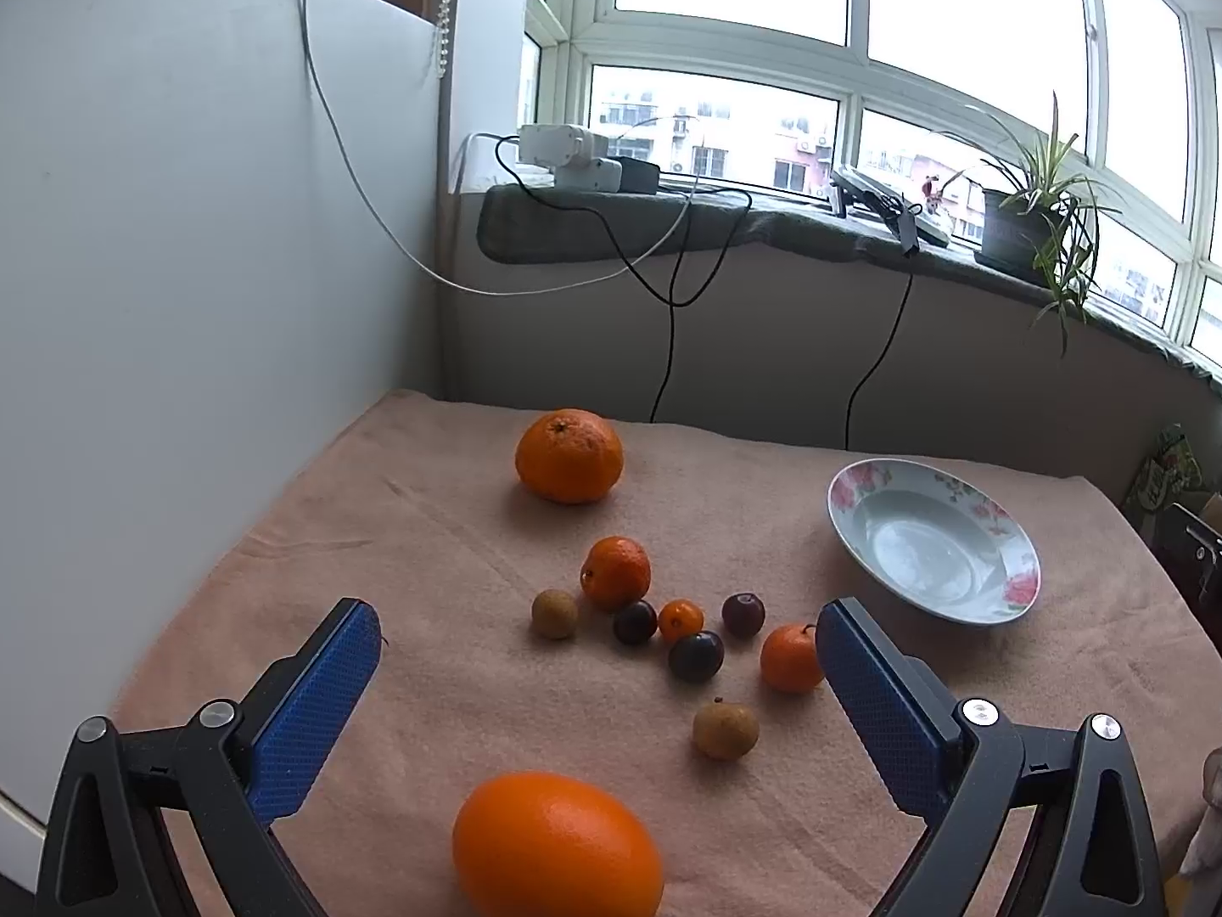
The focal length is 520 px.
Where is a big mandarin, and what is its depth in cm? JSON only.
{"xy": [615, 574], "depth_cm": 27.0}
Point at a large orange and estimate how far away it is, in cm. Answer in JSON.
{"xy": [554, 861], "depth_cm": 11.6}
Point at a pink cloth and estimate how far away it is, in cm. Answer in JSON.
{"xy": [780, 846], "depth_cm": 16.0}
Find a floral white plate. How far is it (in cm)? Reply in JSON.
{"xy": [931, 539], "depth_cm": 33.5}
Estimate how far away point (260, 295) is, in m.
0.276
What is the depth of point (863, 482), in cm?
36.3
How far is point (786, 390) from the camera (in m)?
0.573
